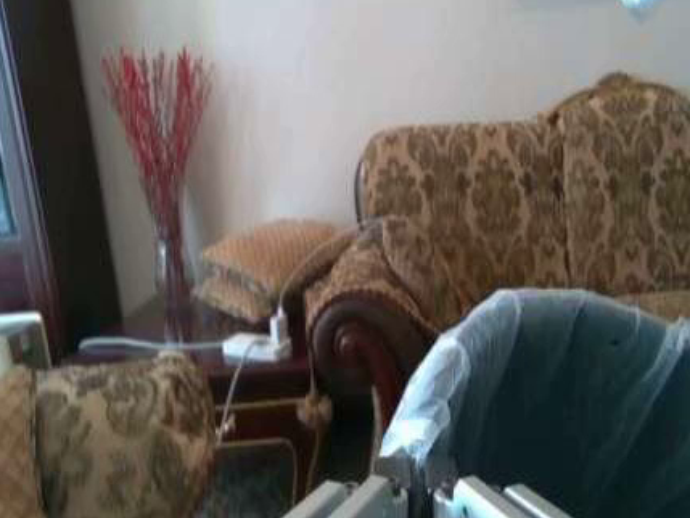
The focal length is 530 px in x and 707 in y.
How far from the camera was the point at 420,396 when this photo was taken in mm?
222

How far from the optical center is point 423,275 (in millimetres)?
1485

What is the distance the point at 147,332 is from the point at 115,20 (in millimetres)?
1037

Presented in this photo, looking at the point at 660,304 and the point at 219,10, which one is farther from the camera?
the point at 219,10

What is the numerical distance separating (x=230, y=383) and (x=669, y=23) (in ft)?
6.48

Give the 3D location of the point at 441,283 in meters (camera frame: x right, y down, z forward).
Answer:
(0.278, 0.053, 1.489)

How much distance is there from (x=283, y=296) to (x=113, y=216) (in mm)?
1111

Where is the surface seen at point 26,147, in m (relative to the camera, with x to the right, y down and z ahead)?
(-1.126, -0.295, 1.961)

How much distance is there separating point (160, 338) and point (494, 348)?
5.699 ft

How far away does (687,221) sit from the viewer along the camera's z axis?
1797 millimetres

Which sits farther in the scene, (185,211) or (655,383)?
(185,211)

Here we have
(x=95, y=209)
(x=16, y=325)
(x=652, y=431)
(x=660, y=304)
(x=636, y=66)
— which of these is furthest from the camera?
(x=95, y=209)

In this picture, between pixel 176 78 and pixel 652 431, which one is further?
pixel 176 78

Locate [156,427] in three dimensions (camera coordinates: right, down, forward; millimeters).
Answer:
(-330, 222, 935)

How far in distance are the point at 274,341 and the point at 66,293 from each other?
1.03m

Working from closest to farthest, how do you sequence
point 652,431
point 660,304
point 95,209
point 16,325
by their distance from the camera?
point 652,431 → point 660,304 → point 16,325 → point 95,209

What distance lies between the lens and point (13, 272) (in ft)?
6.66

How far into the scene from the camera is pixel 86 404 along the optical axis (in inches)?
38.07

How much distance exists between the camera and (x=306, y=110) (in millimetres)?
2241

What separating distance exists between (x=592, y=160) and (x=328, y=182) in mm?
1055

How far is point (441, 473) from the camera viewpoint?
182 millimetres

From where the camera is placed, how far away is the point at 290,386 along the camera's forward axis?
150.9cm

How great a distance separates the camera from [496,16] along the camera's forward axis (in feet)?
6.92
